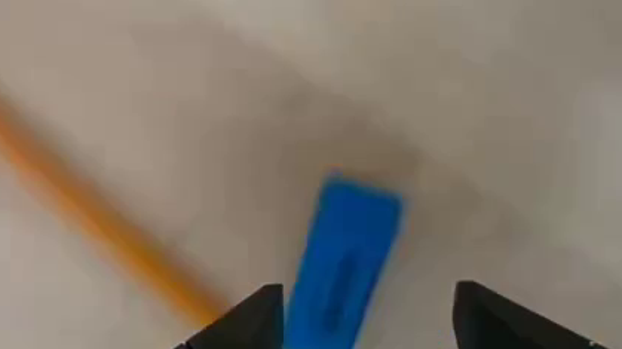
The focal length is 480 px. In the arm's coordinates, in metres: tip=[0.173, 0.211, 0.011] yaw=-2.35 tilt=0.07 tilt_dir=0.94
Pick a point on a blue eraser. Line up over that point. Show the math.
Blue eraser: at (345, 265)
Going straight down, the gripper lands at: (367, 256)
Offset right in the image ≈ -0.006 m
Offset up in the image ≈ -0.003 m
Image right, in the arm's axes = (cos(yaw), sin(yaw)) = (cos(-2.35), sin(-2.35)) = (-0.703, -0.711)
Image up, in the arm's axes = (-sin(yaw), cos(yaw)) = (0.711, -0.703)
Move = offset right × image right + offset up × image up = -0.006 × (-0.703, -0.711) + (-0.003) × (0.711, -0.703) = (0.002, 0.006) m
New position = tip + move = (0.173, 0.211) + (0.002, 0.006) = (0.175, 0.217) m
Length of the move = √(0.002² + 0.006²) = 0.006 m
Lined up to begin with (within 0.02 m)? 0.006 < 0.02, so yes
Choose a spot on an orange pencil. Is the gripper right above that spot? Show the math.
Orange pencil: at (24, 159)
Going straight down, the gripper lands at: (367, 256)
Offset right in the image ≈ -0.097 m
Offset up in the image ≈ 0.024 m
Image right, in the arm's axes = (cos(yaw), sin(yaw)) = (cos(-2.35), sin(-2.35)) = (-0.703, -0.711)
Image up, in the arm's axes = (-sin(yaw), cos(yaw)) = (0.711, -0.703)
Move = offset right × image right + offset up × image up = -0.097 × (-0.703, -0.711) + 0.024 × (0.711, -0.703) = (0.085, 0.052) m
New position = tip + move = (0.173, 0.211) + (0.085, 0.052) = (0.258, 0.263) m
Length of the move = √(0.085² + 0.052²) = 0.100 m
Lined up (within 0.02 m)? 0.100 ≥ 0.02, so no
